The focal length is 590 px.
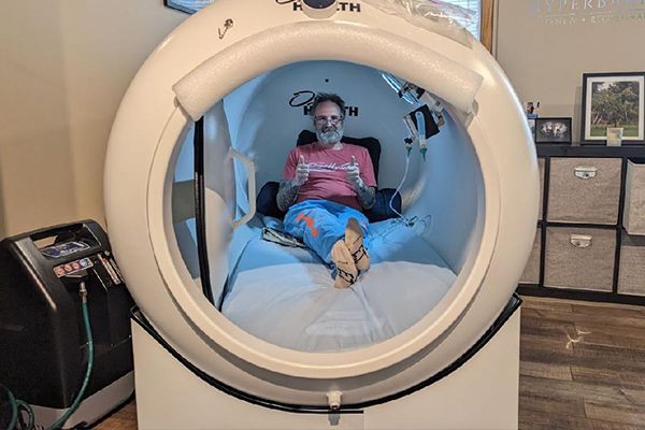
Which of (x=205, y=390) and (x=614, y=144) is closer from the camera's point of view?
(x=205, y=390)

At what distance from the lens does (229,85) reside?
1.08 meters

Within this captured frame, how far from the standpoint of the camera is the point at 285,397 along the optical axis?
1214mm

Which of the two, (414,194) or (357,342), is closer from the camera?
(357,342)

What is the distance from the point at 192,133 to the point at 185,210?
19 centimetres

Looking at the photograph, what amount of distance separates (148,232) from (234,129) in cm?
102

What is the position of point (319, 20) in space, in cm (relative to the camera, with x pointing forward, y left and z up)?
(108, 0, 36)

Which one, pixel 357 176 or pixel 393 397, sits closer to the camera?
pixel 393 397

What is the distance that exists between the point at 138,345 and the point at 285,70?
4.06 feet

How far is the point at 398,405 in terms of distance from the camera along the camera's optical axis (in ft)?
4.03

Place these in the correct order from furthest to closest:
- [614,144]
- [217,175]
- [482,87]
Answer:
[614,144] > [217,175] > [482,87]

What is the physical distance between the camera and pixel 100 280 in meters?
1.48

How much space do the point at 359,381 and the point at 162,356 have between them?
426 mm

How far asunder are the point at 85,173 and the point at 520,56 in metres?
1.97

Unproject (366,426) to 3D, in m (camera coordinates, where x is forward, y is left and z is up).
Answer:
(1.24, -0.09, -0.44)

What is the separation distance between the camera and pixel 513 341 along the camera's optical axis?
4.04 feet

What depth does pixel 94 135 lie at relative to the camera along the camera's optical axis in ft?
6.22

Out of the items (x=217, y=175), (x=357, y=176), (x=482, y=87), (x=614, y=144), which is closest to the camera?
(x=482, y=87)

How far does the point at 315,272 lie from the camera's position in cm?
168

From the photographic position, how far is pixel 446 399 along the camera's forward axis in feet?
4.06

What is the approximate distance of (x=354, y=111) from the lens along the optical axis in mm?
2225

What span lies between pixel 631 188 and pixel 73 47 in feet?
6.67

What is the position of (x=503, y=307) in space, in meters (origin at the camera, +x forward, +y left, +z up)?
(1.22, -0.37, -0.19)
